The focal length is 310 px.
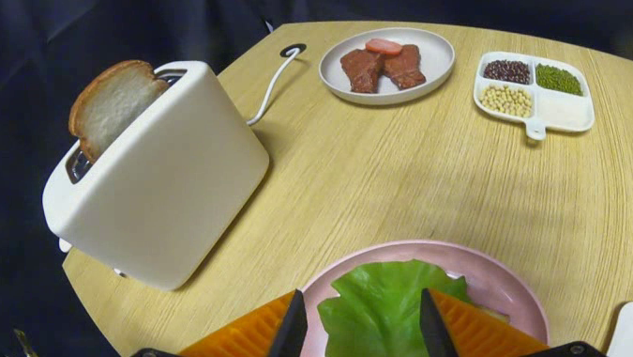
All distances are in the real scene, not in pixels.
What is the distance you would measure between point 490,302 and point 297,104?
377mm

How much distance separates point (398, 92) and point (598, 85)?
305 mm

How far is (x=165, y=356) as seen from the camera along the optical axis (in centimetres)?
7.2

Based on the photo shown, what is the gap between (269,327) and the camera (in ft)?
0.355

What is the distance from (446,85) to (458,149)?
0.424 ft

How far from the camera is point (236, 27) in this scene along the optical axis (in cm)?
85.3

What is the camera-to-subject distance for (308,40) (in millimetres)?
583

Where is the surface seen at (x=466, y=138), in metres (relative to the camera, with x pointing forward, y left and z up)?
(0.306, -0.163, 0.050)

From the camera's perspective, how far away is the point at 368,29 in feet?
1.798

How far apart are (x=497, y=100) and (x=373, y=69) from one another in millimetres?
171

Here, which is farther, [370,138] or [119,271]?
[370,138]

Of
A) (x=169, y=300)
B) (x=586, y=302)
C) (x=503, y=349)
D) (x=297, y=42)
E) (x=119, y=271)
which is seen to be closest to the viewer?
(x=503, y=349)

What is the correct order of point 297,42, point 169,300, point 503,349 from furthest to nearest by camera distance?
1. point 297,42
2. point 169,300
3. point 503,349

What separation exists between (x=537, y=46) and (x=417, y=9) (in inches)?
12.81

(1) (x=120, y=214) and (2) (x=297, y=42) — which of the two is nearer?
(1) (x=120, y=214)

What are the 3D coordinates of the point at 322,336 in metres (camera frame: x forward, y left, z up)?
(0.211, 0.000, -0.141)

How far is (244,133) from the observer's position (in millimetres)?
305

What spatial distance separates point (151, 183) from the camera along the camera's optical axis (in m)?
0.230

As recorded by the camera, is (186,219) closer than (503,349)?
No

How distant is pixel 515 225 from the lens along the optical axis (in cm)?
22.9

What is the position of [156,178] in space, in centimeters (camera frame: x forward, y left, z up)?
(23.3, 13.4, -0.1)

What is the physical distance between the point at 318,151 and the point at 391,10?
1.798ft

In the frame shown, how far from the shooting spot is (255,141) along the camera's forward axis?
331mm
